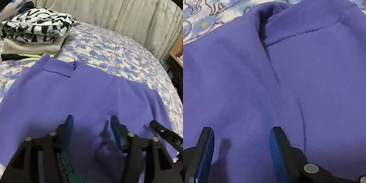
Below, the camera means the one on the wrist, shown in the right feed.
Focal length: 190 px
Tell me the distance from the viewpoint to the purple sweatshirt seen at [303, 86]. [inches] Approx. 6.1 in.
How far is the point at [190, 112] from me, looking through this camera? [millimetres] Approx. 159 mm.
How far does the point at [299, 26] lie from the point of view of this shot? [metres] Approx. 0.190 m.
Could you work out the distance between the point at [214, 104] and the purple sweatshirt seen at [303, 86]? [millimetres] Approx. 75 mm.
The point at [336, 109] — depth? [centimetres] Approx. 14.1 cm.
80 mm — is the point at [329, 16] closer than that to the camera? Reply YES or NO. NO.
